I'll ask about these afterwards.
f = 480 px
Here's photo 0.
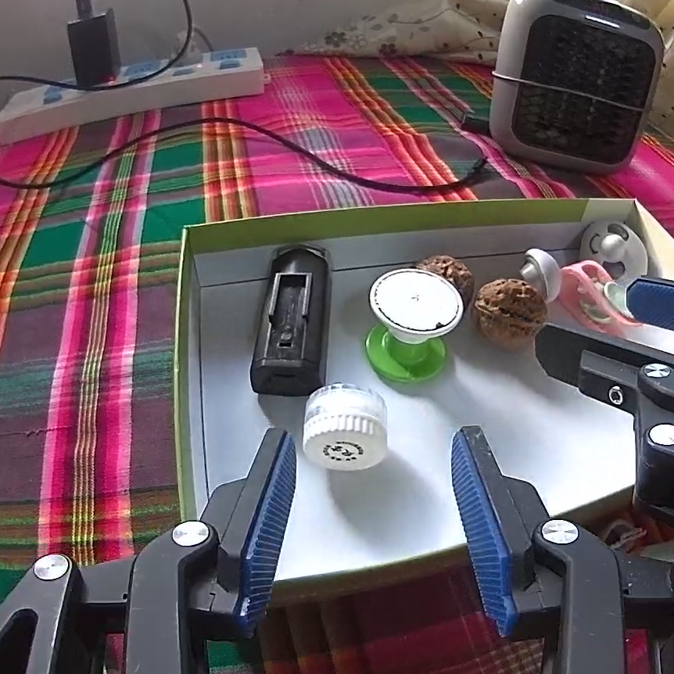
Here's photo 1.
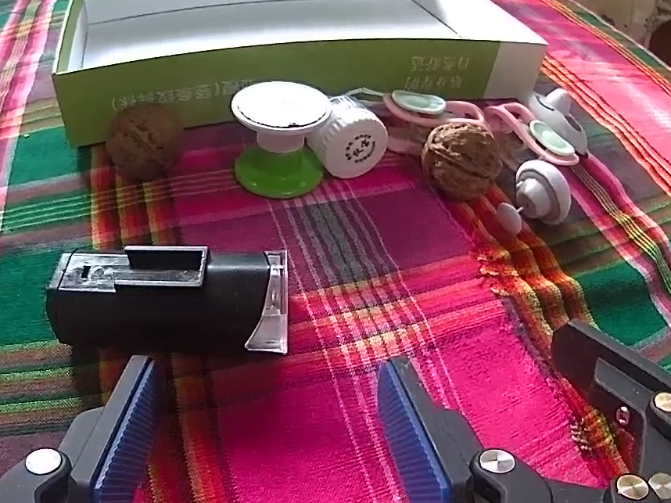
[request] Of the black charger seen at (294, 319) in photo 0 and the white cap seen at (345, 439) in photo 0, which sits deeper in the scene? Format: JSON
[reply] {"estimate": "black charger"}
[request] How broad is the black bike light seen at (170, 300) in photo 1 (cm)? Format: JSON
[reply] {"estimate_cm": 2.8}
